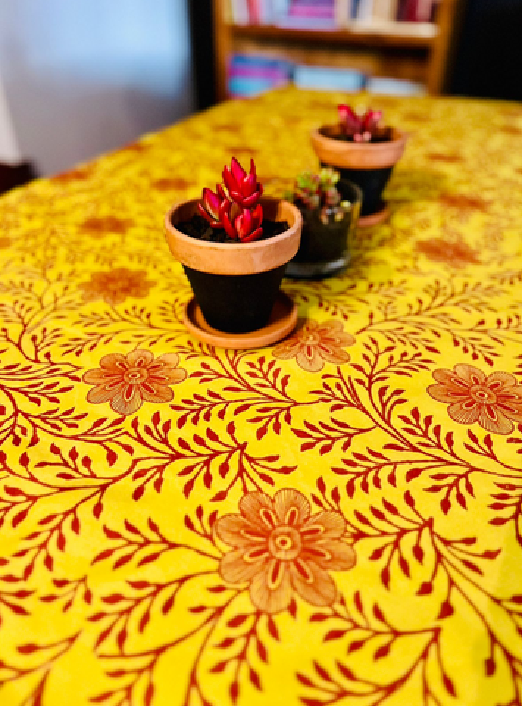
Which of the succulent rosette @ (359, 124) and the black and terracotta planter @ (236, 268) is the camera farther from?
The succulent rosette.

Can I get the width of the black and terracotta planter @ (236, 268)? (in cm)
7.8 cm.

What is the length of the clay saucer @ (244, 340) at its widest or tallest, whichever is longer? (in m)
0.064 m.

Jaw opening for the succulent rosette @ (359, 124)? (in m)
0.033 m.

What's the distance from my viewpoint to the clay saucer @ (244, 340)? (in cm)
41.1 cm.

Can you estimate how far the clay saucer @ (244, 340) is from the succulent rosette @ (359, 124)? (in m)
0.234 m.

